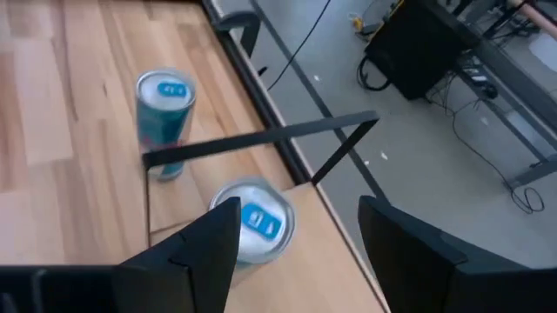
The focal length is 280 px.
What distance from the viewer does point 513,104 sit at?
7.115 ft

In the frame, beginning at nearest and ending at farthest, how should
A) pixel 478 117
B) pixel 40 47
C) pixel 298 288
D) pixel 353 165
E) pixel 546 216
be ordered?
pixel 298 288 < pixel 40 47 < pixel 353 165 < pixel 546 216 < pixel 478 117

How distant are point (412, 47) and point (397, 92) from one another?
1.203 feet

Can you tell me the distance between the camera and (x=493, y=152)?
7.635ft

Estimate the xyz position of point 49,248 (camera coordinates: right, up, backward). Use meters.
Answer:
(-0.219, -0.087, -0.270)

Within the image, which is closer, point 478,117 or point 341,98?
point 341,98

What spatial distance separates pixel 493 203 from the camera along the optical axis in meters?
1.97

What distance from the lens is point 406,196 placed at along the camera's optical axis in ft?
5.61

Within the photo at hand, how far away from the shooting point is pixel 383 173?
1740 millimetres

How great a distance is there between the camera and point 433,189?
182.5cm

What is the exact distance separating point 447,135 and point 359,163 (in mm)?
1023

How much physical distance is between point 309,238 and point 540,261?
91.47 inches

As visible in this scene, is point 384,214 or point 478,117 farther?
point 478,117

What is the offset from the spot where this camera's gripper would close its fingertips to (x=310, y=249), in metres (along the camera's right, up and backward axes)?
(0.027, -0.083, -0.207)

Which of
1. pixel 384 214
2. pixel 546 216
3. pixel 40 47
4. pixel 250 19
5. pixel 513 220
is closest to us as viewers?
pixel 384 214

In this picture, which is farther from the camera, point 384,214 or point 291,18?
point 291,18

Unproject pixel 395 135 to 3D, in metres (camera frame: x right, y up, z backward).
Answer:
(0.841, 0.164, -1.993)

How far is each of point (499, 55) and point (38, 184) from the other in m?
2.69

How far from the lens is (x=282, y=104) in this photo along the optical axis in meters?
1.76

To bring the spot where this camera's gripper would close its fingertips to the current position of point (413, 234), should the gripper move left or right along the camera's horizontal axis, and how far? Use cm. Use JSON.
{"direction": "right", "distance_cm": 2.5}

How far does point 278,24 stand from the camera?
2257 millimetres

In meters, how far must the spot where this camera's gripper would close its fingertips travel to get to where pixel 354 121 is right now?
0.16

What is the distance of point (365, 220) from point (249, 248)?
0.272ft

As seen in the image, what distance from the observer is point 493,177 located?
83.98 inches

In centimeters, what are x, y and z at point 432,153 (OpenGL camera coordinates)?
(112.0, 3.5, -202.4)

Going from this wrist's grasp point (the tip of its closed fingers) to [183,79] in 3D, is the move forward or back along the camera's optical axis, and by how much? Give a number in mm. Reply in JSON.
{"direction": "forward", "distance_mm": 156}
